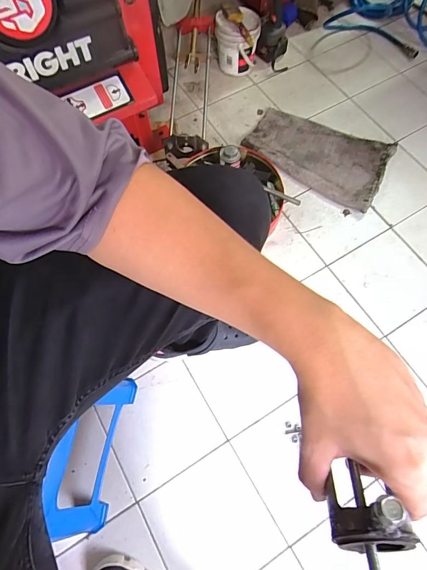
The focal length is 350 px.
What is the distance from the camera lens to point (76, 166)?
0.22 metres

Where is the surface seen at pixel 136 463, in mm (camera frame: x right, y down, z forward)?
(-146, 338, 661)

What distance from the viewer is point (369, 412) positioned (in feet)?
0.66

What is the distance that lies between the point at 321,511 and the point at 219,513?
0.18m

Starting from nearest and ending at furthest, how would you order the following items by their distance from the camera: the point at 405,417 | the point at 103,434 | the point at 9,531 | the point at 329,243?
the point at 405,417 → the point at 9,531 → the point at 103,434 → the point at 329,243

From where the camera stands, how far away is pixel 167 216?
0.24 metres

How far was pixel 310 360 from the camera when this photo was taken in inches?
8.38

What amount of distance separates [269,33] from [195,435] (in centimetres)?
110.7

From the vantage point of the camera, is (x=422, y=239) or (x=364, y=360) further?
(x=422, y=239)

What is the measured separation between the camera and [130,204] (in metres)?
0.24

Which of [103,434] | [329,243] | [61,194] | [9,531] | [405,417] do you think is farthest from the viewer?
[329,243]

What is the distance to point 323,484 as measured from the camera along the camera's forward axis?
0.757 ft

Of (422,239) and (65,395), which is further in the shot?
(422,239)

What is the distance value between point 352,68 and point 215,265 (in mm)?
1184

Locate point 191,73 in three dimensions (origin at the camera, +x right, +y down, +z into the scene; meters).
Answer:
(-0.064, -0.629, 1.038)

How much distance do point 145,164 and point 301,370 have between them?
183 mm

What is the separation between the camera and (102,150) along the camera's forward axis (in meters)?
0.24

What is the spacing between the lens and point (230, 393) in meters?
0.71

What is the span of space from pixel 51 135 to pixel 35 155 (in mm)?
15

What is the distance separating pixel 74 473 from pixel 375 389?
0.65 m

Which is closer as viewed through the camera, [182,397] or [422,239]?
[182,397]

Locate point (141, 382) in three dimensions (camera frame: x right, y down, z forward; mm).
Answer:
(-148, 200, 719)

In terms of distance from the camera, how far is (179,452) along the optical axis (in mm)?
671
